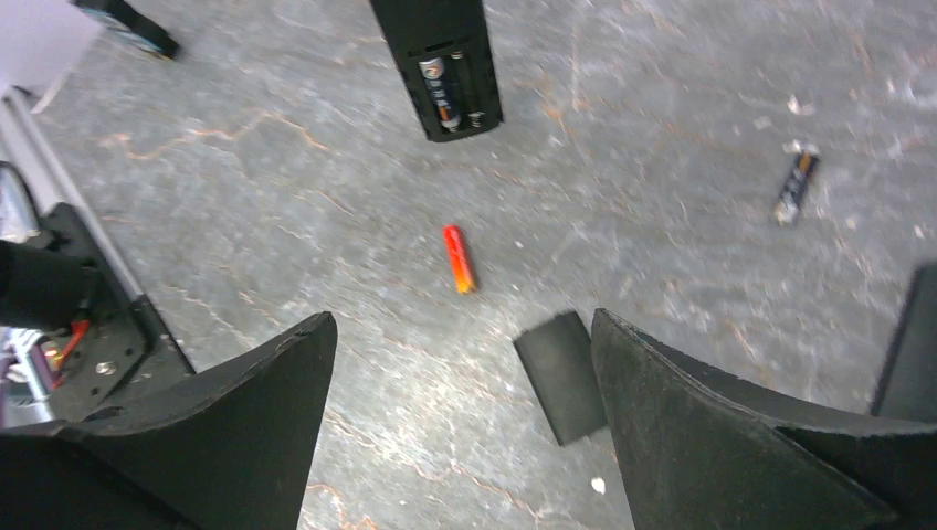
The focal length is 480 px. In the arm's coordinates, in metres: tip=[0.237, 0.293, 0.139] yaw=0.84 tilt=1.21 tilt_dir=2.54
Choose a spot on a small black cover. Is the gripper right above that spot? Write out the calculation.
Small black cover: at (561, 374)
Spot straight below the gripper: (535, 360)
Gap right in the image ≈ 0.014 m
Gap up in the image ≈ -0.008 m
Image right, in the arm's axes = (cos(yaw), sin(yaw)) = (cos(0.84), sin(0.84)) = (0.667, 0.745)
Image up, in the arm's axes = (-sin(yaw), cos(yaw)) = (-0.745, 0.667)
Move = gap right · image right + gap up · image up = 0.014 · (0.667, 0.745) + (-0.008) · (-0.745, 0.667) = (0.015, 0.005) m
Target = tip + move = (0.237, 0.293) + (0.015, 0.005) = (0.252, 0.298) m
Length of the move = √(0.015² + 0.005²) = 0.016 m
Lined up (within 0.02 m)? 0.016 < 0.02, so yes
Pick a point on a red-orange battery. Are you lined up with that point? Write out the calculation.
Red-orange battery: at (459, 257)
Spot straight below the gripper: (535, 360)
Gap right in the image ≈ -0.043 m
Gap up in the image ≈ 0.063 m
Image right, in the arm's axes = (cos(yaw), sin(yaw)) = (cos(0.84), sin(0.84)) = (0.667, 0.745)
Image up, in the arm's axes = (-sin(yaw), cos(yaw)) = (-0.745, 0.667)
Move = gap right · image right + gap up · image up = -0.043 · (0.667, 0.745) + 0.063 · (-0.745, 0.667) = (-0.076, 0.010) m
Target = tip + move = (0.237, 0.293) + (-0.076, 0.010) = (0.161, 0.303) m
Length of the move = √((-0.076)² + 0.010²) = 0.077 m
Lined up (within 0.02 m)? 0.077 ≥ 0.02, so no
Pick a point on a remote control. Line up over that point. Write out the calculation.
Remote control: at (433, 33)
Spot straight below the gripper: (535, 360)
Gap right in the image ≈ -0.008 m
Gap up in the image ≈ 0.108 m
Image right, in the arm's axes = (cos(yaw), sin(yaw)) = (cos(0.84), sin(0.84)) = (0.667, 0.745)
Image up, in the arm's axes = (-sin(yaw), cos(yaw)) = (-0.745, 0.667)
Move = gap right · image right + gap up · image up = -0.008 · (0.667, 0.745) + 0.108 · (-0.745, 0.667) = (-0.086, 0.066) m
Target = tip + move = (0.237, 0.293) + (-0.086, 0.066) = (0.151, 0.359) m
Length of the move = √((-0.086)² + 0.066²) = 0.108 m
Lined up before moving (within 0.02 m)? 0.108 ≥ 0.02, so no
